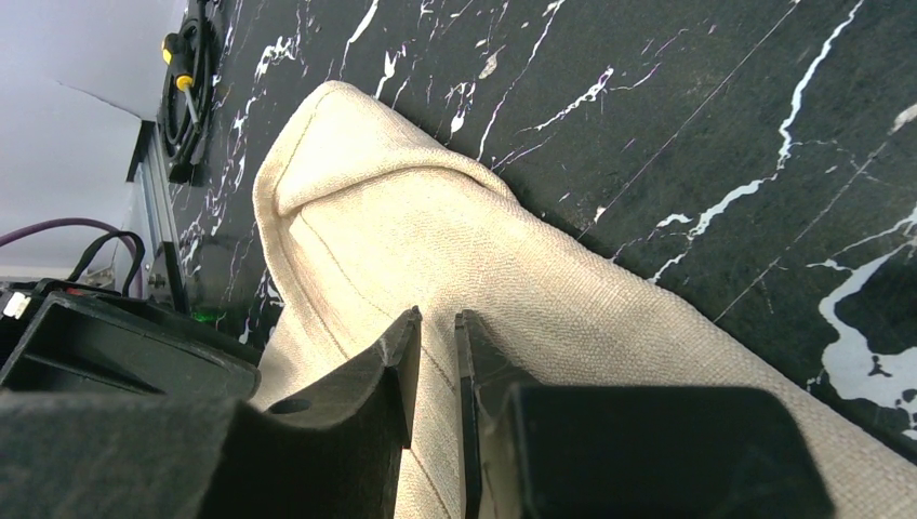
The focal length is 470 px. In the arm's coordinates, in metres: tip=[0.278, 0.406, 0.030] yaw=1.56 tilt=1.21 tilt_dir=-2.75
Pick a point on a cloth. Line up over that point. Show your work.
Cloth: at (396, 227)
Spot straight below the gripper: (440, 319)
Error right in the picture ≈ -0.018 m
Error up in the picture ≈ 0.033 m
Picture right, in the arm's axes = (cos(yaw), sin(yaw)) = (cos(1.56), sin(1.56)) = (0.011, 1.000)
Picture up, in the arm's axes = (-sin(yaw), cos(yaw)) = (-1.000, 0.011)
Move = error right × picture right + error up × picture up = -0.018 × (0.011, 1.000) + 0.033 × (-1.000, 0.011) = (-0.033, -0.018) m
Target = tip + move = (0.278, 0.406) + (-0.033, -0.018) = (0.245, 0.388) m
Length of the move = √((-0.033)² + (-0.018)²) = 0.038 m
Already lined up (within 0.02 m)? 0.038 ≥ 0.02, so no
